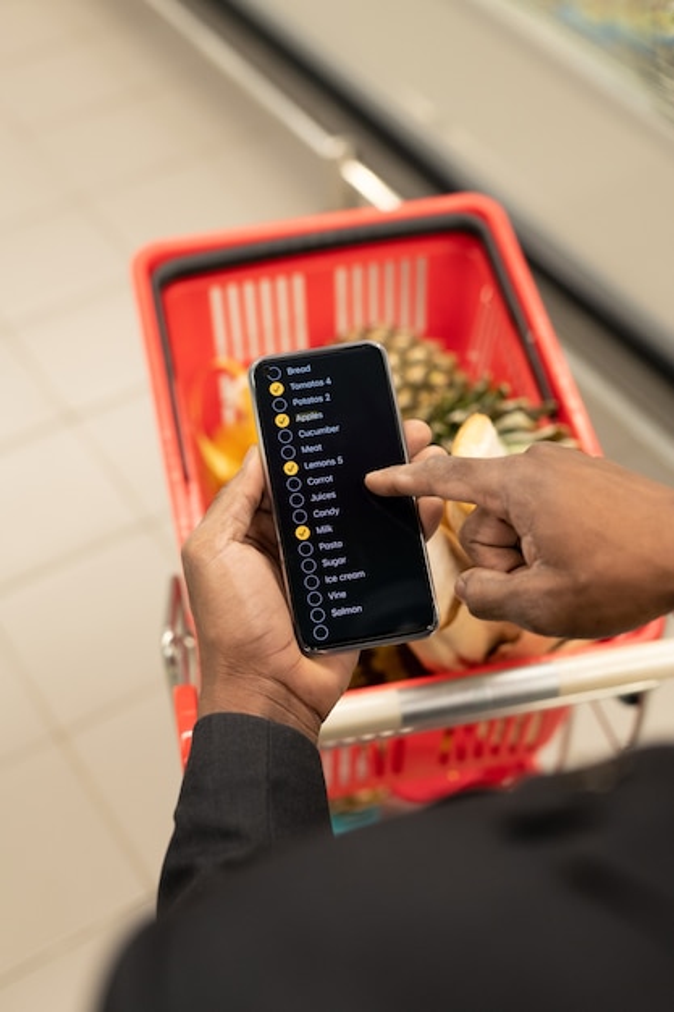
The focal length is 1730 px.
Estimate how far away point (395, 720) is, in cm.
95.1
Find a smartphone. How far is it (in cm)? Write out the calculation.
Location: (337, 503)
Endpoints: (311, 351), (372, 645)
Size in the image = sqrt((372 - 311)**2 + (645 - 351)**2) = 300 px
Real size ~ 16.4 cm
Depth = focal length * real size / size in the image = 1730 * 16.4 / 300 = 94.6 cm
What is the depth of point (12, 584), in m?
1.582
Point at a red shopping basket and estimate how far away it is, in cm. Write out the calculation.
Location: (319, 306)
Endpoints: (309, 219), (454, 786)
Size in the image = sqrt((454 - 309)**2 + (786 - 219)**2) = 585 px
Real size ~ 41.2 cm
Depth = focal length * real size / size in the image = 1730 * 41.2 / 585 = 121.8 cm
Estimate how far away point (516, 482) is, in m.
0.884
